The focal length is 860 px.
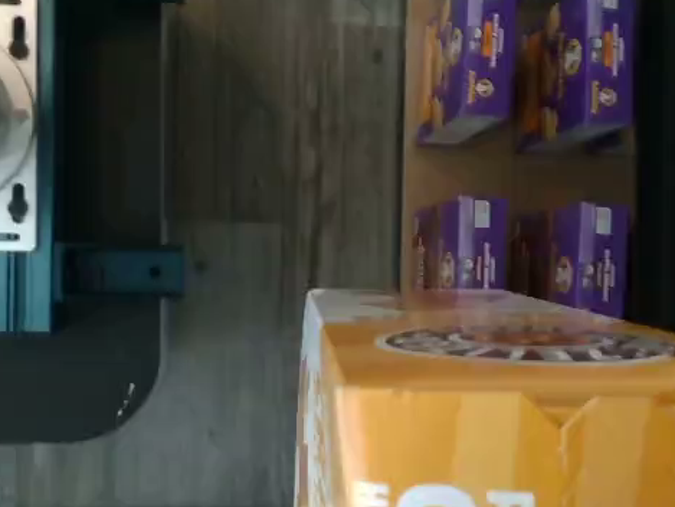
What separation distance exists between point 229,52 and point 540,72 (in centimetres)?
37.7

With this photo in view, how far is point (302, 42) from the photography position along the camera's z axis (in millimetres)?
1079

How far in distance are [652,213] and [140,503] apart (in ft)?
2.61

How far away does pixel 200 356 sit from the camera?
3.438ft

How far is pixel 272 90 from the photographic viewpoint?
107.2 centimetres

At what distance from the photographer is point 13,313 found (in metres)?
0.64

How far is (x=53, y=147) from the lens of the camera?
2.118 ft

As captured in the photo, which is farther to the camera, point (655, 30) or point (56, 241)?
point (56, 241)

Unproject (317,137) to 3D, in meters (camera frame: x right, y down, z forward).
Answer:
(-0.025, -0.144, 1.077)

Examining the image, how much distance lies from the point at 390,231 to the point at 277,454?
0.31 meters

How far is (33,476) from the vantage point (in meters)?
1.02

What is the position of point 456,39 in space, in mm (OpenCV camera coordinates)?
(117, -209, 848)

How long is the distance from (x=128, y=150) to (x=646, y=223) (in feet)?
1.48

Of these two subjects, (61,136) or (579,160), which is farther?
(579,160)

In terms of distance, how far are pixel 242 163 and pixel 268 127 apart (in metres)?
0.06

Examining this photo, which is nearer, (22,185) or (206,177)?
(22,185)

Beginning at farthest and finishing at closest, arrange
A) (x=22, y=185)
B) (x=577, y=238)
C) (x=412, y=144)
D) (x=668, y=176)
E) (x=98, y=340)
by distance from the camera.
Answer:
(x=412, y=144), (x=577, y=238), (x=98, y=340), (x=22, y=185), (x=668, y=176)

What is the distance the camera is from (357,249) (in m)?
1.08

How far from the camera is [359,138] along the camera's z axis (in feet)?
3.56

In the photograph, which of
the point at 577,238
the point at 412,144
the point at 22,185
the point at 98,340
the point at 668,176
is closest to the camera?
the point at 668,176

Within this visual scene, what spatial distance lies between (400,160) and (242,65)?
22.9cm

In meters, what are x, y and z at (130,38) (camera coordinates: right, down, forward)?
(-0.171, -0.178, 0.722)

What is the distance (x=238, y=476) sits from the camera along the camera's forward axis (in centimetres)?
104.8
